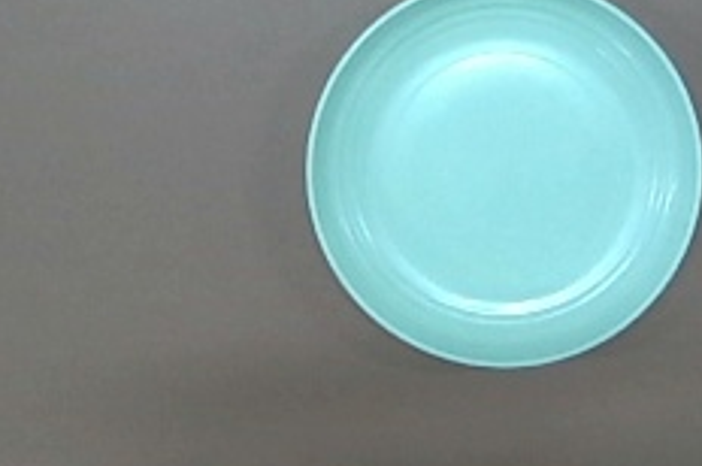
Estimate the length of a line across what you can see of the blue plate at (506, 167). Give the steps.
Real size: about 19.6 cm
Edge pixels: (307, 170), (700, 170)
Apparent size = 700 - 307 = 393 px
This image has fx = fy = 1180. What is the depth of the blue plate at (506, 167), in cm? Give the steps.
Distance = focal length * real size / apparent size = 1180 * 19.6 / 393 = 58.8 cm
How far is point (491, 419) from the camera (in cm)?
61.9
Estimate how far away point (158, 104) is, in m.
0.612
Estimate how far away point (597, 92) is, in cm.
59.8
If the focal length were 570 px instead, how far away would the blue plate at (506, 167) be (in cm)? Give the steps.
Distance = focal length * real size / apparent size = 570 * 19.6 / 393 = 28.4 cm
